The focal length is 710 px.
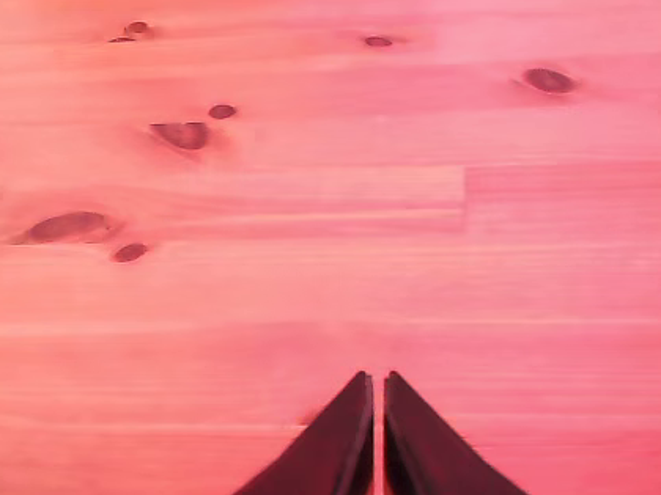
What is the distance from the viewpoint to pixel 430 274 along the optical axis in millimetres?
291

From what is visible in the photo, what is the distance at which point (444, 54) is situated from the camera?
1.354 ft

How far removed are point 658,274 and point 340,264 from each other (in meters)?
0.128

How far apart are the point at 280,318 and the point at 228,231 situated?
2.36 inches

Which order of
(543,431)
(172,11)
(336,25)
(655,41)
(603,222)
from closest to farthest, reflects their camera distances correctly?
(543,431), (603,222), (655,41), (336,25), (172,11)

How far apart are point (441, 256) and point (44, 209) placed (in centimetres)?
19.5

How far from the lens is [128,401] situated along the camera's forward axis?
0.877ft

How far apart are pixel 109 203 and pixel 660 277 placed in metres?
0.251

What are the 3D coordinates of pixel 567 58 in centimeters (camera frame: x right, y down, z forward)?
(13.2, -10.6, 39.2)

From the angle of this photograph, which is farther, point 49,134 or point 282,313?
point 49,134

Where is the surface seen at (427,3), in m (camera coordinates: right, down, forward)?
(0.063, -0.158, 0.458)

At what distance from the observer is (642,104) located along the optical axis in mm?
354

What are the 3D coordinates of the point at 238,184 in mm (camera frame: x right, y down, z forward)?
(-45, -31, 350)

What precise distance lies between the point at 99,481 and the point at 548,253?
0.189 meters

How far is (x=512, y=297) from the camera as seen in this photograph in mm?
277

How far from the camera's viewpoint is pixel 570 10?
429 millimetres

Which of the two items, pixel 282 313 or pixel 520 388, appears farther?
pixel 282 313

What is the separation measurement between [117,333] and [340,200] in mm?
114

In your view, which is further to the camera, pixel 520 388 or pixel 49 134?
pixel 49 134

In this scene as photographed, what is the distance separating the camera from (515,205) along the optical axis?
0.314 meters

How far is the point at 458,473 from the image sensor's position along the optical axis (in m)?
0.091

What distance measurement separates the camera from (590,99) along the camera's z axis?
0.362 meters

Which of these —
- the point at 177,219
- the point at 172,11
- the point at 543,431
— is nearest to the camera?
the point at 543,431
